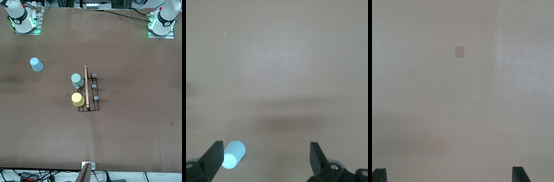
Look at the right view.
How far is the spot at (522, 148) from me, looking through this camera (inches)? -> 23 inches
Distance of the spot at (496, 26) from camera < 40 inches? -> yes
Depth reading at the spot at (552, 20) (inches)? -> 23 inches
Give me the depth of the spot at (504, 122). Measure in inches. -> 23 inches
How far is the spot at (462, 88) from me, looking through this camera (inches)? -> 23 inches
Work out how far the spot at (552, 20) is from the spot at (462, 88). Measure in inches. -> 12 inches
How far away does the spot at (476, 171) sit from the point where this was shot (inches)? -> 23 inches
